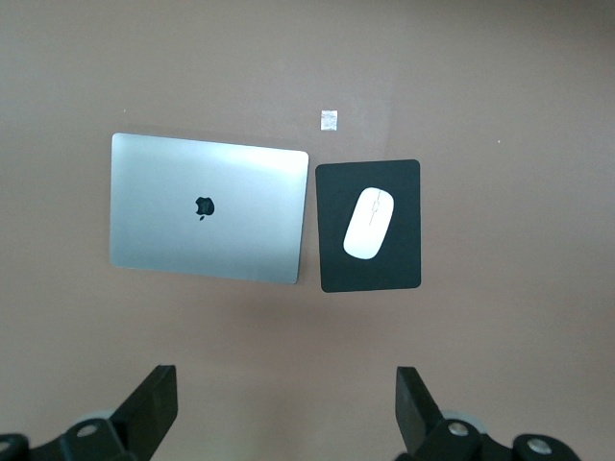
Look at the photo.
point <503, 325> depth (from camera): 62cm
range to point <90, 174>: 59cm
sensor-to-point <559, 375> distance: 63cm
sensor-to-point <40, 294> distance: 62cm
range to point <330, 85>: 56cm
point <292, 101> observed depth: 57cm
